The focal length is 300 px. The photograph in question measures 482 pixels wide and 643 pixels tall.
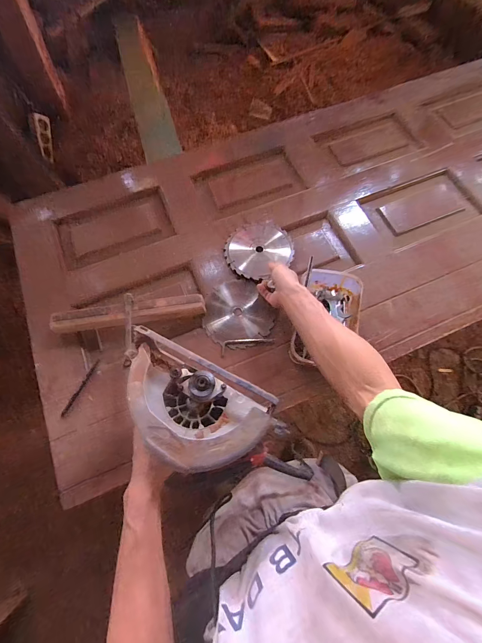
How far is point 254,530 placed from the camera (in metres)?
0.45

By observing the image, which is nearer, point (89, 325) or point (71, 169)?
point (89, 325)

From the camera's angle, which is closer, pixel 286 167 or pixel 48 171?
pixel 286 167

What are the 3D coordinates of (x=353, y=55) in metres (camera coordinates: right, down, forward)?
(0.474, -1.125, 1.287)

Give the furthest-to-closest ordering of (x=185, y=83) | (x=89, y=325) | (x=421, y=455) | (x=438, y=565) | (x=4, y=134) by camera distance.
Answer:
(x=185, y=83) > (x=4, y=134) > (x=89, y=325) > (x=421, y=455) > (x=438, y=565)

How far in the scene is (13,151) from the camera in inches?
41.44

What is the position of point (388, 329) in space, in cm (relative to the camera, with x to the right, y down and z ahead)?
(33.2, 1.9, 68.5)

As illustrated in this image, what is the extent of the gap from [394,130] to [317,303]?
667 millimetres

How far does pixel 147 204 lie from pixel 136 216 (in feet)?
0.14

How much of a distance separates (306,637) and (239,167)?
2.913ft

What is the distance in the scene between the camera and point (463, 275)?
680mm

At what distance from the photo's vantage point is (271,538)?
402mm

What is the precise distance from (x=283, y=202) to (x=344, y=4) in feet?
4.05

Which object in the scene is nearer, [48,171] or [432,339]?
[432,339]

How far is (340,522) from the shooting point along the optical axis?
1.094 feet

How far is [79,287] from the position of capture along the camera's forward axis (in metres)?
0.71

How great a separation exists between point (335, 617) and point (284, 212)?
0.73 m

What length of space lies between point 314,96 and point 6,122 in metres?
1.15

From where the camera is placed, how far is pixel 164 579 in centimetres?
37.2

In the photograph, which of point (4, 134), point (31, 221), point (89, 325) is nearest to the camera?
point (89, 325)

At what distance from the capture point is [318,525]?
35.0 cm

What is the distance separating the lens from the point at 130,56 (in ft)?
3.31

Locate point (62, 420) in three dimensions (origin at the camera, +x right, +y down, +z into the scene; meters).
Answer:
(-0.354, 0.196, 0.605)
